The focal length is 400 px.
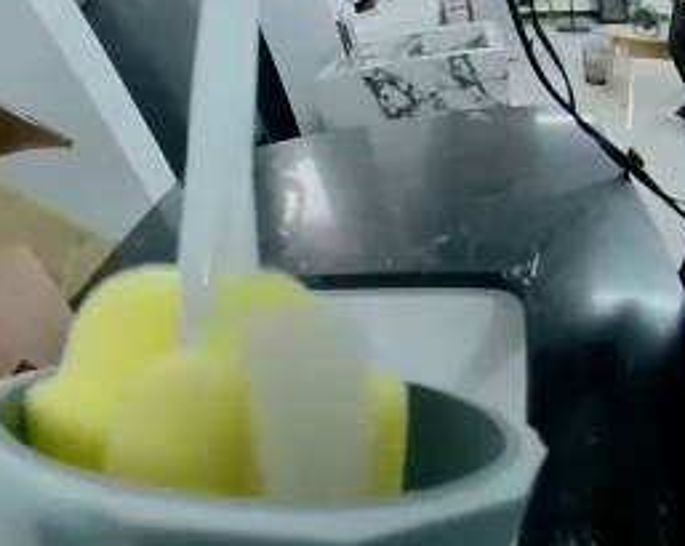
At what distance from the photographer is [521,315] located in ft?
0.753

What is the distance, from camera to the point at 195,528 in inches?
1.31

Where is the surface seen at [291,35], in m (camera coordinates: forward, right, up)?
(1.360, -0.130, 0.808)

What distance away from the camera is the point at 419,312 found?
24.6 cm

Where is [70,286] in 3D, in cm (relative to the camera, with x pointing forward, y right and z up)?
(37.1, -28.5, 0.0)

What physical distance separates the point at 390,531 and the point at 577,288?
0.225m

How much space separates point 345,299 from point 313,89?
94.0 cm

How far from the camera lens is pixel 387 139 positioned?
445mm

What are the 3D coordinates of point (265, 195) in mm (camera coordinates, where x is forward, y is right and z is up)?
(422, -76, 81)

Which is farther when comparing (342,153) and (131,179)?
(131,179)

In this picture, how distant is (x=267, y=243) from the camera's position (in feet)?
1.130

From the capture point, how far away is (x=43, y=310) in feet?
0.898

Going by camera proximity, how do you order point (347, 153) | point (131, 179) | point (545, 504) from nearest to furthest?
point (545, 504) < point (347, 153) < point (131, 179)

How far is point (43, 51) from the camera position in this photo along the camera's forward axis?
1.946ft

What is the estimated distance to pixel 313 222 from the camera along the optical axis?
0.349 meters

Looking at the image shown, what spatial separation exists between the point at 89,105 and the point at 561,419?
829 millimetres

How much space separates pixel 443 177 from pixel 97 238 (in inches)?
14.36

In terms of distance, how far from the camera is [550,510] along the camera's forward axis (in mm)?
138

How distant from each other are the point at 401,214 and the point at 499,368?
0.155 meters

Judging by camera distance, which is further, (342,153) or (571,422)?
(342,153)

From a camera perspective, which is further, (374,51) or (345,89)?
(374,51)

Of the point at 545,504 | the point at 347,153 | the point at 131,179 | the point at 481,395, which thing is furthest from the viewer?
the point at 131,179

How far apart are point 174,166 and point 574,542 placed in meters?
1.100
